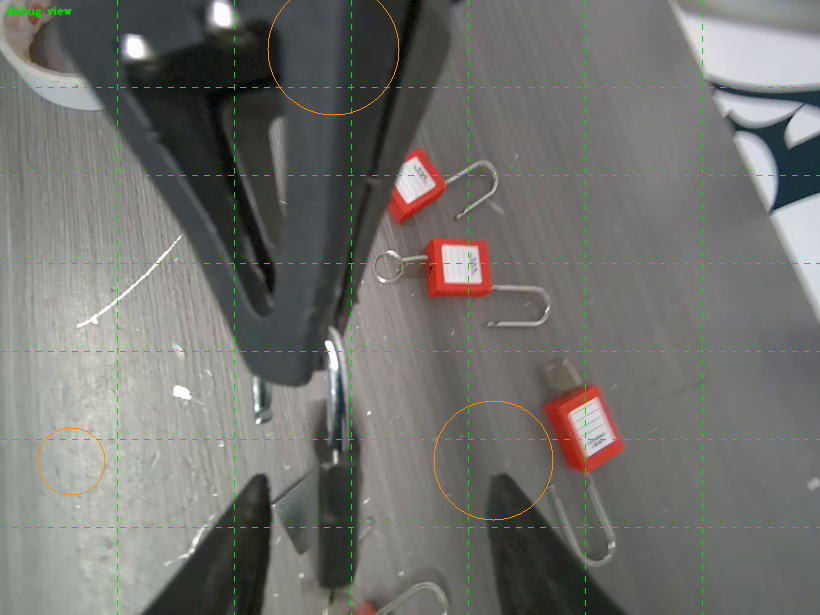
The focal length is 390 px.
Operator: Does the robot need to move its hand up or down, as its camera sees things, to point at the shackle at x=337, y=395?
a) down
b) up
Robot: b
